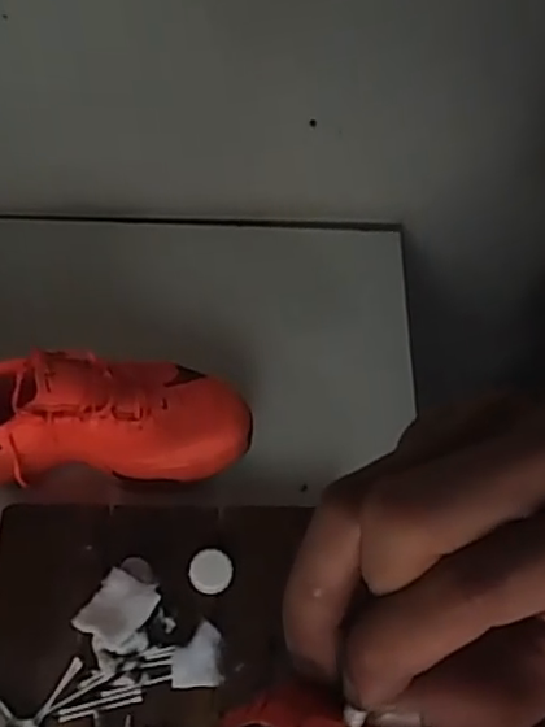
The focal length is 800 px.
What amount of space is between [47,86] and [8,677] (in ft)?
1.91

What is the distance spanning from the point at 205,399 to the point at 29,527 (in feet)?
0.61

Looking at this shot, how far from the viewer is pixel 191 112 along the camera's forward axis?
0.93m

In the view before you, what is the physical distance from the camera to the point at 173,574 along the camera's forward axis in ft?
2.10

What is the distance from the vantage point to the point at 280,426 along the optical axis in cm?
76.2

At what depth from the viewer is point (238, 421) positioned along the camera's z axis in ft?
2.30

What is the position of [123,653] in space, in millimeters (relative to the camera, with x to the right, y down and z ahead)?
(-114, 225, 589)

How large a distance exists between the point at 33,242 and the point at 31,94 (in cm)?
14.8

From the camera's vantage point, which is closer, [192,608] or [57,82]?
[192,608]

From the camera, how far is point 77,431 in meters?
0.65

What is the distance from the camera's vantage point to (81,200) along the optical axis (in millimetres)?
888

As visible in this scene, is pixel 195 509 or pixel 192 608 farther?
pixel 195 509

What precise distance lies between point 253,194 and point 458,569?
37.19 inches

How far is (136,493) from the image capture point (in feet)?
2.31

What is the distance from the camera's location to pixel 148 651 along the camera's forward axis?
0.60 meters

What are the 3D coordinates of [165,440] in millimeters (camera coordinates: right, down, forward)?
(-92, 70, 682)

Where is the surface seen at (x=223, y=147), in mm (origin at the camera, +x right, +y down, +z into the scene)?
(-58, -247, 991)

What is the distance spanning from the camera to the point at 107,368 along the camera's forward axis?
677 millimetres

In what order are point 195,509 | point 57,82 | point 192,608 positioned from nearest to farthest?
point 192,608, point 195,509, point 57,82

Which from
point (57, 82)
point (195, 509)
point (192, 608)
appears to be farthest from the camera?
point (57, 82)

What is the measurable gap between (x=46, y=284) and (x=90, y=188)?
4.49 inches

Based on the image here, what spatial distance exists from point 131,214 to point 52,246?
0.308ft
